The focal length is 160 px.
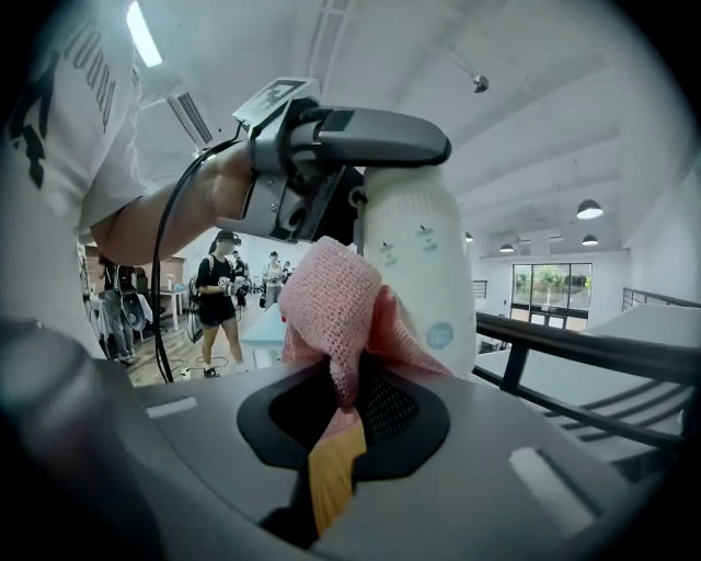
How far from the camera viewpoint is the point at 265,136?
0.288 ft

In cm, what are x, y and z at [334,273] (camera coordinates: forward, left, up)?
(9.7, 1.0, 0.0)

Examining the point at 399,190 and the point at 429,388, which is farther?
the point at 399,190

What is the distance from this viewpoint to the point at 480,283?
5.757 metres

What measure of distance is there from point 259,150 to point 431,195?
120mm

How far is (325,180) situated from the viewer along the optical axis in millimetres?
122

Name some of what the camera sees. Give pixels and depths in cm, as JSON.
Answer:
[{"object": "pink cloth", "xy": [335, 293], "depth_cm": 9.4}]

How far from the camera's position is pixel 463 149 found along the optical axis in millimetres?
2413

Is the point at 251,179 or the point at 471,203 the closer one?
the point at 251,179

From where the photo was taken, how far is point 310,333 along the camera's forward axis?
95 millimetres

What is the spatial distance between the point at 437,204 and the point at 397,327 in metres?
0.079

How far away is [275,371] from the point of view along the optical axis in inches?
2.84

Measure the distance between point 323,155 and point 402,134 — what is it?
0.053 m

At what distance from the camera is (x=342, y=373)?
8.9cm

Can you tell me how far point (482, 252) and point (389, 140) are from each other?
735.0cm

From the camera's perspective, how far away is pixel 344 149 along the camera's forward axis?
90 millimetres

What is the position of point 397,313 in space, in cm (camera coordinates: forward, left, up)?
(9.7, -2.8, -2.5)
